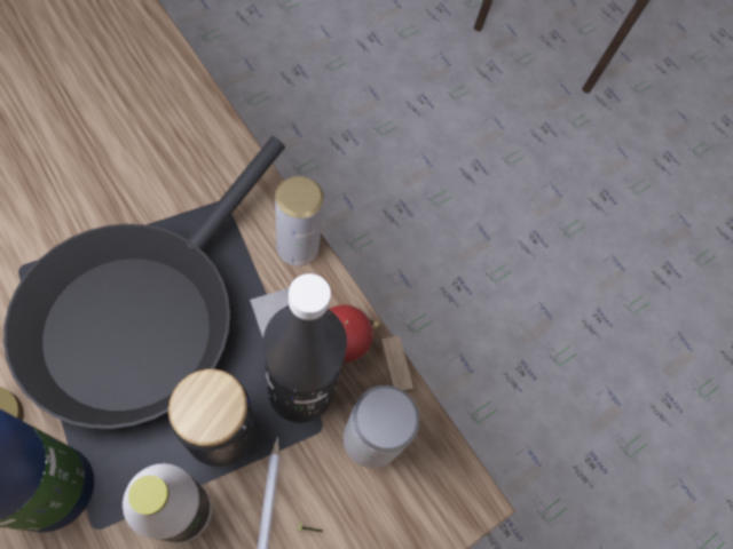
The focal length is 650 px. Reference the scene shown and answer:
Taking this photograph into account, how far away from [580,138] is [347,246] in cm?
76.9

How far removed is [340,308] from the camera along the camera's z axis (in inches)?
29.38

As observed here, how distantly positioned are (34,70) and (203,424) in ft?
1.956

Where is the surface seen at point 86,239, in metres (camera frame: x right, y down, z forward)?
(-0.327, -0.041, 0.763)

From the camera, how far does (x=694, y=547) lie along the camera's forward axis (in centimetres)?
145.2

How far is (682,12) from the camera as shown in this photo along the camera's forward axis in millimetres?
2139

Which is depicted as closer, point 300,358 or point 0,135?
point 300,358

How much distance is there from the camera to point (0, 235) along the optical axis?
794mm

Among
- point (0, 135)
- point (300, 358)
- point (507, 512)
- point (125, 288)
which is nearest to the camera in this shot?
point (300, 358)

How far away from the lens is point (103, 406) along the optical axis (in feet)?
2.369

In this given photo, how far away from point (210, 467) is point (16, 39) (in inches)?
25.92

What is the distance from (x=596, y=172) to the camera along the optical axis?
183.8 cm

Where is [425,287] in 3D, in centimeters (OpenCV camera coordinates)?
(14.8, 3.3, 163.3)

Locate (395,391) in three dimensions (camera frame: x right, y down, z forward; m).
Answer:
(0.029, 0.116, 0.646)

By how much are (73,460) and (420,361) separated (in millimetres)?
1008

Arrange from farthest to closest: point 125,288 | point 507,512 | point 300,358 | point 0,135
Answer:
point 0,135 → point 125,288 → point 507,512 → point 300,358

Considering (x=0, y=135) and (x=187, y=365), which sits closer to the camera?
(x=187, y=365)

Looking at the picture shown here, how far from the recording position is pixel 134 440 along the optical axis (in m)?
0.715

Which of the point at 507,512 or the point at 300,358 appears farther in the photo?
the point at 507,512

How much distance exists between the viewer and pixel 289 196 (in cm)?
70.8

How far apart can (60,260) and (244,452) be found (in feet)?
1.016

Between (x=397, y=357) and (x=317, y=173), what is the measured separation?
41.20 inches

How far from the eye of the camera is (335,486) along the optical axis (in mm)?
720
